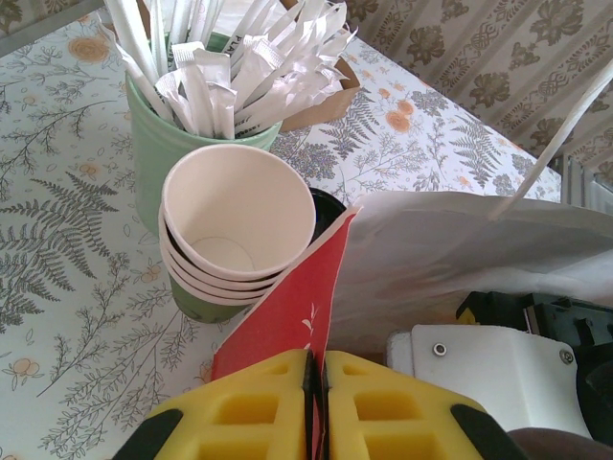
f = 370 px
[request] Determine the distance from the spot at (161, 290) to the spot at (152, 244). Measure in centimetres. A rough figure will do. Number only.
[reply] 5
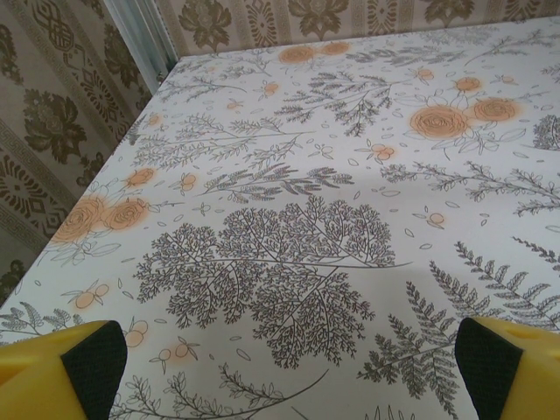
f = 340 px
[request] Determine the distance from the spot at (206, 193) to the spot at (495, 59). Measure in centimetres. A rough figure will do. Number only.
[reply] 27
